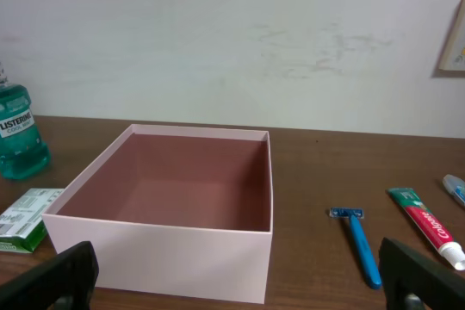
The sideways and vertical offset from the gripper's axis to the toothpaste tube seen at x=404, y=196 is 0.242 m to the right and 0.146 m down.
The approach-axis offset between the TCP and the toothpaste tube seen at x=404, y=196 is 0.261 m.
